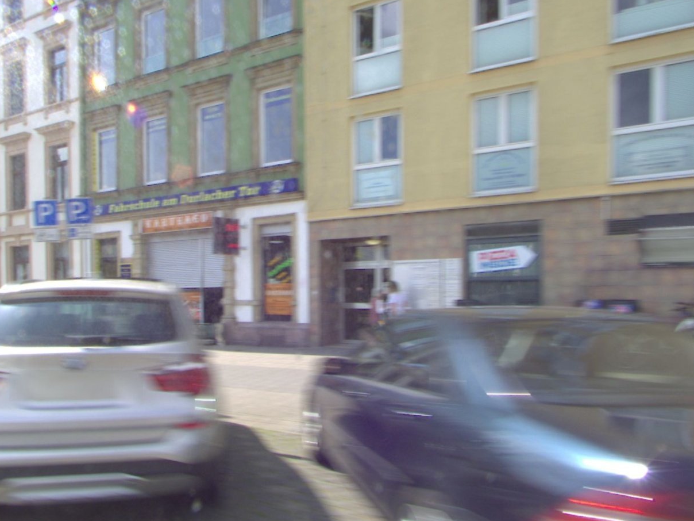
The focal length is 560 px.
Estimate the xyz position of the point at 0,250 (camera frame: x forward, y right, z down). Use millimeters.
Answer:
(21550, -14070, -429)

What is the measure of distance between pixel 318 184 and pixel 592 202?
253 inches

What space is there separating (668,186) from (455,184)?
408 centimetres

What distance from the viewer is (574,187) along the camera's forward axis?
12.5 m

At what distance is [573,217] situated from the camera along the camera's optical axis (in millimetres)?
12566

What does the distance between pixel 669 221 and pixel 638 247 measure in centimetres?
67

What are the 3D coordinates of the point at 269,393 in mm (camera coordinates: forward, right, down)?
(8959, -1269, 2071)

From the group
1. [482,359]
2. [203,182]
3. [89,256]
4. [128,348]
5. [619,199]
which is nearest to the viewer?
[482,359]

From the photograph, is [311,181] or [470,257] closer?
[470,257]

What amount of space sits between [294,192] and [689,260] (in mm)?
8926

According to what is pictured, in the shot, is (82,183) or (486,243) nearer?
(486,243)

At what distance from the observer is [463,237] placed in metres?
13.5

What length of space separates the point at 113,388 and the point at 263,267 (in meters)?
13.1

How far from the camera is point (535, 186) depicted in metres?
12.9

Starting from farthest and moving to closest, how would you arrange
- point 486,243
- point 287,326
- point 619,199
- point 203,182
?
point 203,182
point 287,326
point 486,243
point 619,199

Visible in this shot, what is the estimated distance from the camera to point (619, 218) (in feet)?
40.1

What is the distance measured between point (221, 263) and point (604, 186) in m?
10.3

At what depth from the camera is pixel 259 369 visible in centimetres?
1150

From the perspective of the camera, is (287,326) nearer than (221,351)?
No

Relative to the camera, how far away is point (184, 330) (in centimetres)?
364

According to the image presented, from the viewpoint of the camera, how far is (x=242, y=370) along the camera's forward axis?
11.2 meters

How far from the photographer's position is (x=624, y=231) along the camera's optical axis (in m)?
12.2

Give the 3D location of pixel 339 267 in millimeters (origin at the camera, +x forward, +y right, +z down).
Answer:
(16234, -236, 188)
